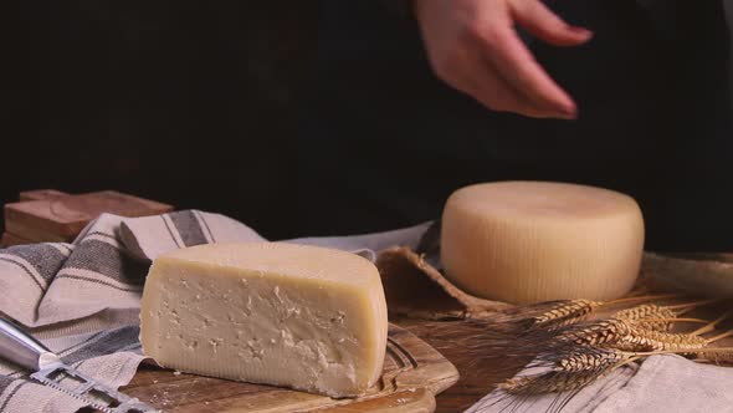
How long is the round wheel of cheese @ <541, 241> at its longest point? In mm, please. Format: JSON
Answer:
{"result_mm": 159}
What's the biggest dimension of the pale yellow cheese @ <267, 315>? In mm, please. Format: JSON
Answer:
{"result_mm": 165}
